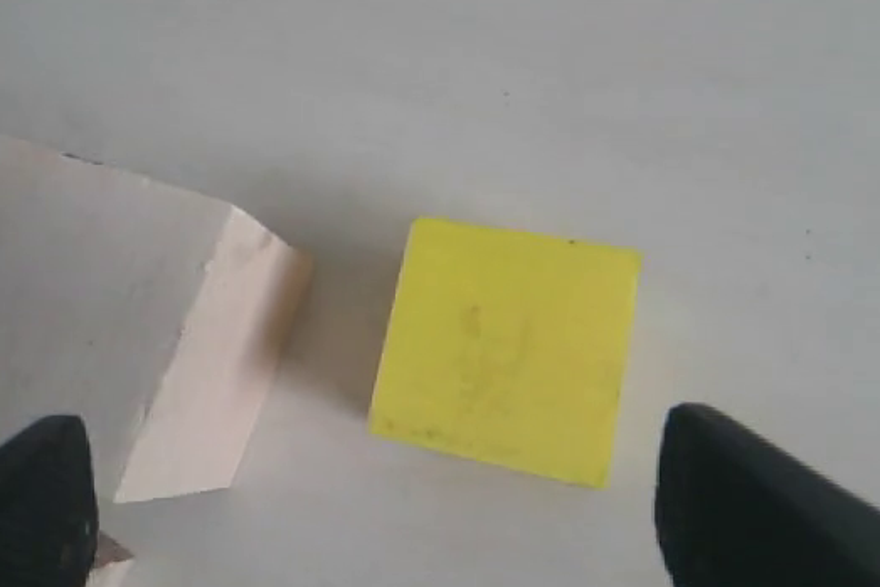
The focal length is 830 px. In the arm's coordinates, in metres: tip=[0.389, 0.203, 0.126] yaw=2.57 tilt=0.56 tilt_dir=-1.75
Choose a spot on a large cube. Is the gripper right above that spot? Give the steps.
Large cube: pixel (111, 296)
Spot straight below the gripper: (448, 432)
Error right in the image ≈ -0.085 m
Error up in the image ≈ 0.033 m
Image right, in the arm's axes = (cos(yaw), sin(yaw)) = (cos(2.57), sin(2.57)) = (-0.841, 0.541)
Image up, in the arm's axes = (-sin(yaw), cos(yaw)) = (-0.541, -0.841)
Move = error right × image right + error up × image up = -0.085 × (-0.841, 0.541) + 0.033 × (-0.541, -0.841) = (0.054, -0.074) m
New position = tip + move = (0.389, 0.203) + (0.054, -0.074) = (0.443, 0.129) m
Length of the move = √(0.054² + (-0.074)²) = 0.092 m
Lined up (within 0.02 m)? 0.092 ≥ 0.02, so no
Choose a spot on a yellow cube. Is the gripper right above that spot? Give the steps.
Yellow cube: pixel (508, 332)
Spot straight below the gripper: (448, 432)
Error right in the image ≈ 0.015 m
Error up in the image ≈ 0.025 m
Image right, in the arm's axes = (cos(yaw), sin(yaw)) = (cos(2.57), sin(2.57)) = (-0.841, 0.541)
Image up, in the arm's axes = (-sin(yaw), cos(yaw)) = (-0.541, -0.841)
Move = error right × image right + error up × image up = 0.015 × (-0.841, 0.541) + 0.025 × (-0.541, -0.841) = (-0.026, -0.013) m
New position = tip + move = (0.389, 0.203) + (-0.026, -0.013) = (0.363, 0.190) m
Length of the move = √((-0.026)² + (-0.013)²) = 0.029 m
Lined up (within 0.02 m)? 0.029 ≥ 0.02, so no
